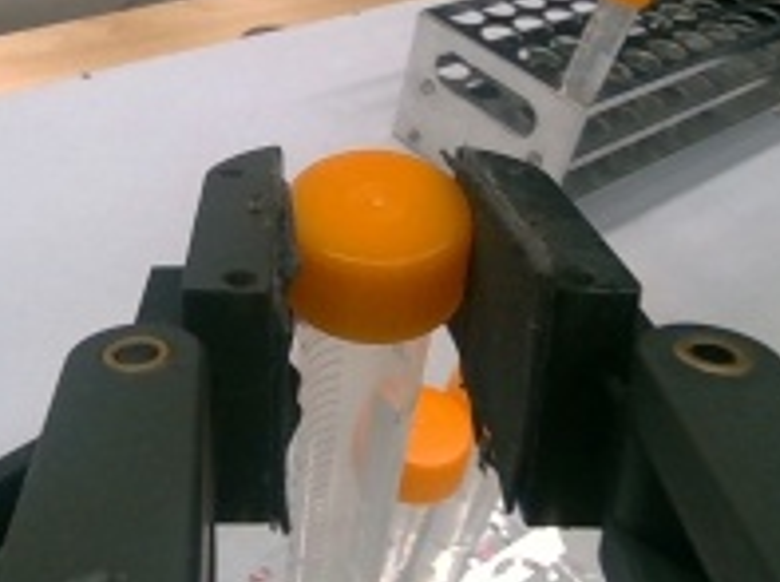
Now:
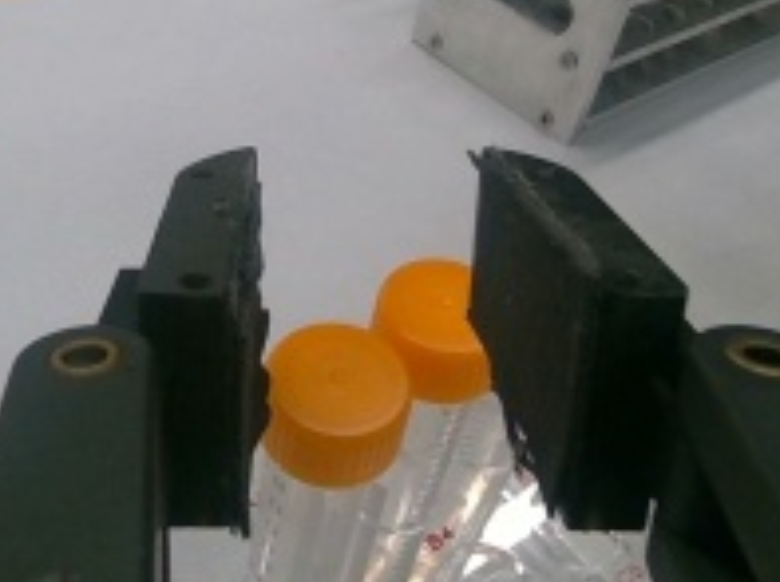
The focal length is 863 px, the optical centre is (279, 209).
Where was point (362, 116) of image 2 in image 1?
hidden
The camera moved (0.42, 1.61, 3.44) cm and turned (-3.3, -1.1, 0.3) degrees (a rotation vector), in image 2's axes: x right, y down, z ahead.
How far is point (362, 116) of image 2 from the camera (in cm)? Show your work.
Match in image 1: hidden, so can't triangulate
Depth by eye ≈ 37.8 cm
